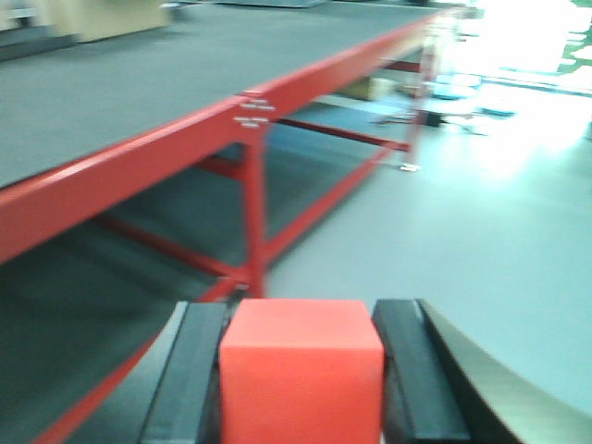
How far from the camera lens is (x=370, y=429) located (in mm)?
101

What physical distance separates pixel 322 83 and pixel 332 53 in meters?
0.135

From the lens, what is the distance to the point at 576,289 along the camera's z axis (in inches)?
62.58

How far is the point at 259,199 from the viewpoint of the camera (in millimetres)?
1312

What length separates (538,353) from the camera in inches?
53.76

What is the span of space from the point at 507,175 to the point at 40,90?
204.3 centimetres

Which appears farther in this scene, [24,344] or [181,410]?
[24,344]

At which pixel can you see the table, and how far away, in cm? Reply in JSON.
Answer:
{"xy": [121, 162], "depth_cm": 86.8}

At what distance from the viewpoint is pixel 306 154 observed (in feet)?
8.498

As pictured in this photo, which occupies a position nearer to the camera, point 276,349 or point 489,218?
point 276,349

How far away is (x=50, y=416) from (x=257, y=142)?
96.4 centimetres

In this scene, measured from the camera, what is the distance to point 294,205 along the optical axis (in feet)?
6.929

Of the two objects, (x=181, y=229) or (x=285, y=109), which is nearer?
(x=285, y=109)

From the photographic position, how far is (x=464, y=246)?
1818 mm

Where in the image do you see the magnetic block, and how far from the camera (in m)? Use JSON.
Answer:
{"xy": [302, 379], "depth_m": 0.098}

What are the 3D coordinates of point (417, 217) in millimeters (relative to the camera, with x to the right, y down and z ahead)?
(533, 54, 2000)

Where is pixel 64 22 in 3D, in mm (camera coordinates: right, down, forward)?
(-803, -637, 1614)

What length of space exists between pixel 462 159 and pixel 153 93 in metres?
1.820

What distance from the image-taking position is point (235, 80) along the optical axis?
48.70 inches
